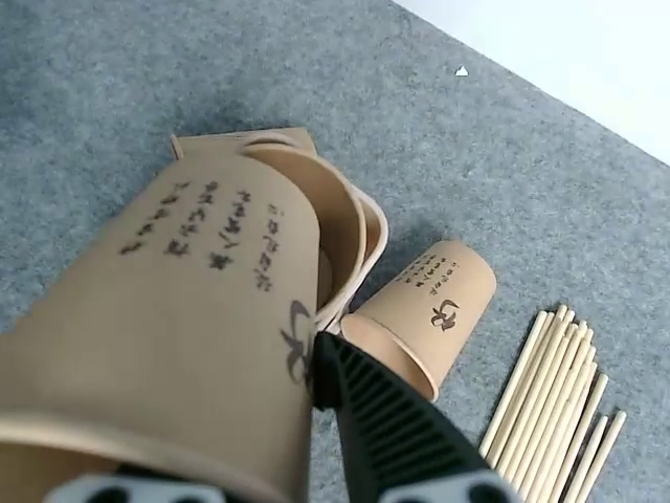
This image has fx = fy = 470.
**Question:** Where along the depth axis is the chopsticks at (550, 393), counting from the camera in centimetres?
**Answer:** 33.0 centimeters.

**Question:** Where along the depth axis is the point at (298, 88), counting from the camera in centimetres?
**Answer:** 40.6 centimeters.

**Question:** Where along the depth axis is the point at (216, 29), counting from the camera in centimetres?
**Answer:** 41.8 centimeters.

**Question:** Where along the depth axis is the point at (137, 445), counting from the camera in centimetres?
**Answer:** 7.1 centimeters.

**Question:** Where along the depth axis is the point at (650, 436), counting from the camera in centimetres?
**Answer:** 33.5 centimeters.

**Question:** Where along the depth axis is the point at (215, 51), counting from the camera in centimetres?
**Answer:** 41.1 centimeters.

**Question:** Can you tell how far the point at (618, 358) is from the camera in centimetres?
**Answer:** 35.2 centimeters.

